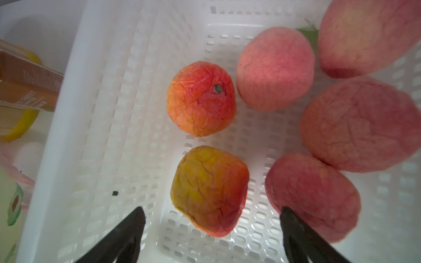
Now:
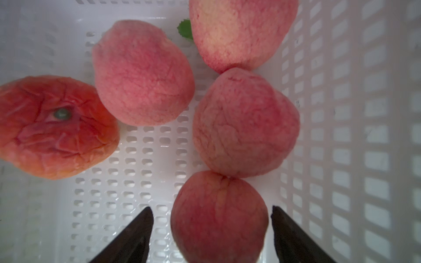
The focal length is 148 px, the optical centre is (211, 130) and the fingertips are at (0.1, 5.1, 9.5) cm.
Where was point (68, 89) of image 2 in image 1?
[222, 72]
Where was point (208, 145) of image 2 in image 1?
[328, 131]
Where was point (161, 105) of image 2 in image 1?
[295, 92]
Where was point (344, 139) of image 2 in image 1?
out of view
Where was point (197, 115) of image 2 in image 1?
[318, 106]
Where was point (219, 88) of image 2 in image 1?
[354, 88]
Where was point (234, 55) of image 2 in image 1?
[362, 59]
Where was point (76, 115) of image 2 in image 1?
[223, 91]
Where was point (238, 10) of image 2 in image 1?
[383, 22]
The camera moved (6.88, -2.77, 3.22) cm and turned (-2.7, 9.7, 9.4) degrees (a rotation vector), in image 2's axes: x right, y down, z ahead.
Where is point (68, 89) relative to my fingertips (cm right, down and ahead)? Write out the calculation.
Match in image 1: (222, 72)
Lens distortion: small
With the camera's turn undone = (222, 72) rotated by (2.7, -9.7, -9.4) degrees = (186, 64)
Disparity in x = 186 - 68 = 118 px
Pixels from centre = 186 - 211 = -25 px
Depth = (focal length * move right - pixels from centre * move ahead) / disparity = (148 * 6.88 - (-25) * 3.22) / 118 = (1018.24 - (-80.5)) / 118 = 1098.74 / 118 = 9.3 cm
Right of the camera ~ -9.0 cm
Down from the camera ~ -2.4 cm
From the fingertips = (right, down, depth) - fingertips = (-9.0, -2.4, 9.3) - (0.1, 5.1, 9.5) = (-9.1, -7.5, -0.2) cm
Would closing now pinch that exact spot? no
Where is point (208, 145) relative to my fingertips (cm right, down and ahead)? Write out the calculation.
Match in image 1: (328, 131)
Lens distortion: small
With the camera's turn undone = (328, 131) rotated by (2.7, -9.7, -9.4) degrees = (290, 109)
Disparity in x = 290 - 208 = 82 px
Pixels from centre = 290 - 211 = 79 px
Depth = (focal length * move right - pixels from centre * move ahead) / disparity = (148 * 6.88 - 79 * 3.22) / 82 = (1018.24 - 254.38) / 82 = 763.86 / 82 = 9.3 cm
Right of the camera = (x - centre x) * depth / focal length = (208 - 211) * 9.3 / 148 = -0.2 cm
Down from the camera = (y - centre y) * depth / focal length = (145 - 130) * 9.3 / 148 = 0.9 cm
From the fingertips = (right, down, depth) - fingertips = (-0.2, 0.9, 9.3) - (0.1, 5.1, 9.5) = (-0.3, -4.2, -0.2) cm
Would closing now pinch that exact spot? no
